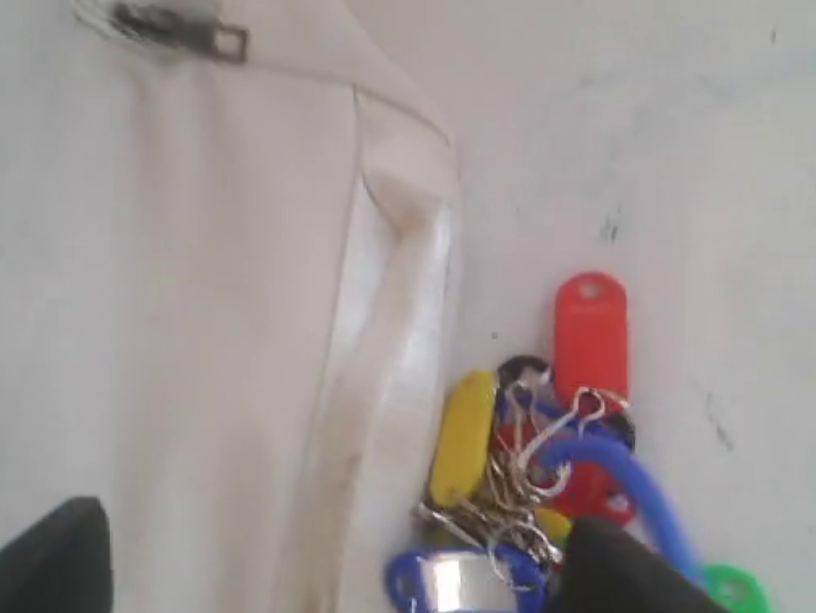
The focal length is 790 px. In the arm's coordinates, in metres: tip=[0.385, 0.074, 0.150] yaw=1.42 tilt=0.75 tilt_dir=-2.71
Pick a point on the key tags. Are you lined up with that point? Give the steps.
Key tags: at (521, 486)
Spot straight below the gripper: (510, 564)
Error right in the picture: about 0.001 m
Error up in the picture: about 0.021 m
Picture right, in the arm's axes = (cos(yaw), sin(yaw)) = (cos(1.42), sin(1.42)) = (0.150, 0.989)
Picture up, in the arm's axes = (-sin(yaw), cos(yaw)) = (-0.989, 0.150)
Move = error right * picture right + error up * picture up = 0.001 * (0.150, 0.989) + 0.021 * (-0.989, 0.150) = (-0.021, 0.004) m
Goal = tip + move = (0.385, 0.074) + (-0.021, 0.004) = (0.364, 0.078) m
Length of the move = sqrt((-0.021)^2 + 0.004^2) = 0.021 m
Lined up (within 0.02 m)? 0.021 >= 0.02, so no
